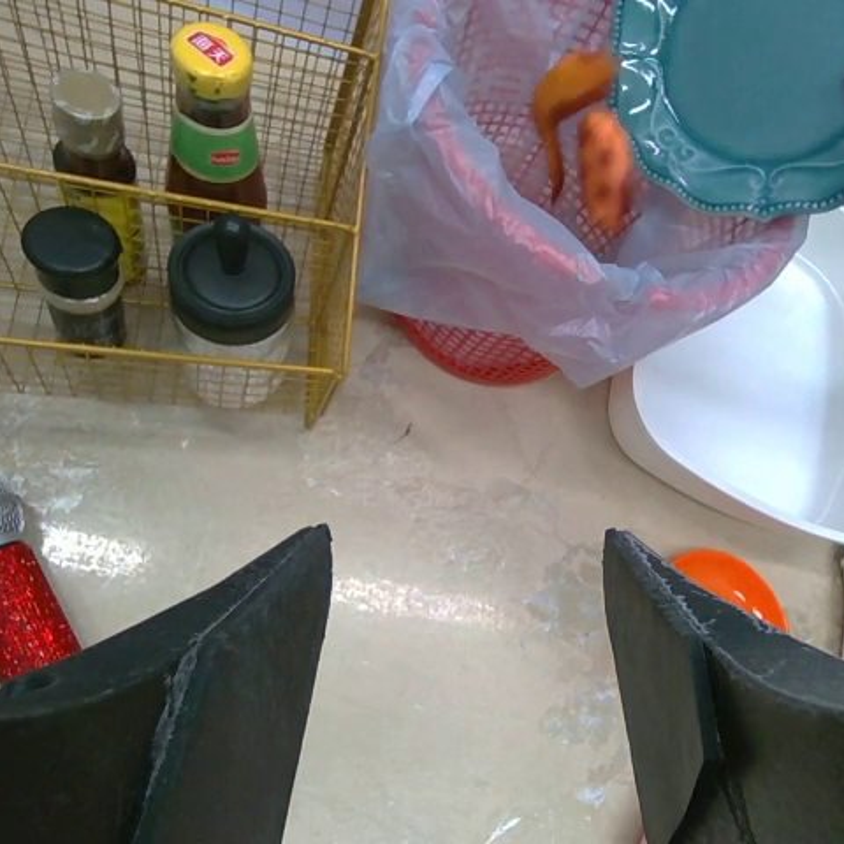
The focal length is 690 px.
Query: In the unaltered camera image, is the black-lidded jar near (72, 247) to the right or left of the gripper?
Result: Left.
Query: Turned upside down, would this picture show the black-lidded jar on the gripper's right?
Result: Yes.
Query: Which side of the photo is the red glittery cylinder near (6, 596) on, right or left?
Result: Left.
